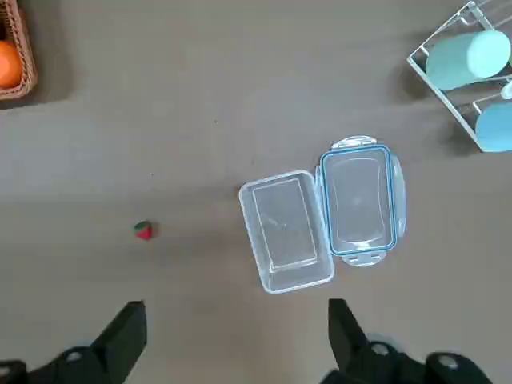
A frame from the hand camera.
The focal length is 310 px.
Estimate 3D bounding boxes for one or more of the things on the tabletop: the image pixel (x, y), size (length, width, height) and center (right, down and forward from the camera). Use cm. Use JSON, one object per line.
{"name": "clear plastic container", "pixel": [354, 210], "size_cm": [29.6, 23.4, 3.9], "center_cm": [13.1, 4.2, 56.5]}

